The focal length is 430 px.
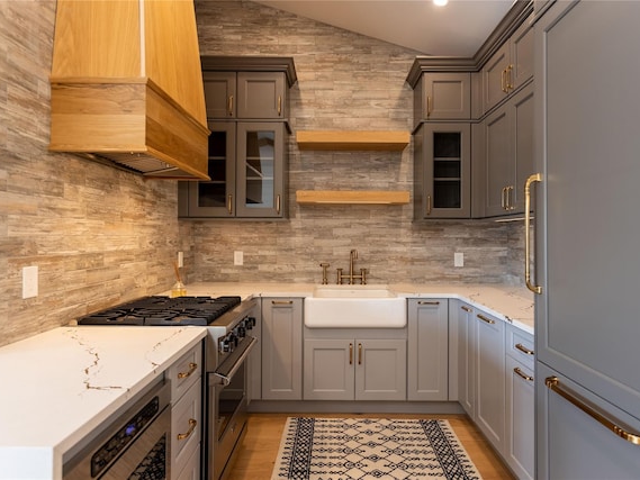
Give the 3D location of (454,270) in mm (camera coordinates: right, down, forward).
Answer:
(1118, 251, 3487)

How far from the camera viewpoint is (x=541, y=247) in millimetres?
1377

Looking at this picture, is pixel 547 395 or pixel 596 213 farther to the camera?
pixel 547 395

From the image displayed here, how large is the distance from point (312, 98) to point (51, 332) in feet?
8.46

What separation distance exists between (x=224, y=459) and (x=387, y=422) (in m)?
1.28

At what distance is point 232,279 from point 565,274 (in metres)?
2.71

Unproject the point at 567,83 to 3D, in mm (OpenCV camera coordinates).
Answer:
(721, -455, 1219)

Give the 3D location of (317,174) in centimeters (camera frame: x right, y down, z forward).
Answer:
(-2, -54, 353)

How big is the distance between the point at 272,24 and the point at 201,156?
1605mm

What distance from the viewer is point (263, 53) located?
139 inches

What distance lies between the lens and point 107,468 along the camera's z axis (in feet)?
3.24

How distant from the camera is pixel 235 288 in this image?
10.2 ft

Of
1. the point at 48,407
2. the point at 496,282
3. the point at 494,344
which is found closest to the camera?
the point at 48,407

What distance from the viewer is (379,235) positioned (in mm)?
3519

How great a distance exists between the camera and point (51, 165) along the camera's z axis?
5.75ft

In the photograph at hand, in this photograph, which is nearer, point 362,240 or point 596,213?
point 596,213

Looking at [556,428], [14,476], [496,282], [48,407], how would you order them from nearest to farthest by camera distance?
[14,476] → [48,407] → [556,428] → [496,282]

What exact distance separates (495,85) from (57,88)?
2.49 m

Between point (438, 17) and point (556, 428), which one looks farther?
point (438, 17)

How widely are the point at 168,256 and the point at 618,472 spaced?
2.72m

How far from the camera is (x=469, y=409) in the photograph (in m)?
2.72

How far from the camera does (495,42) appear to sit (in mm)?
2725

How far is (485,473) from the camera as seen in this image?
7.37 ft
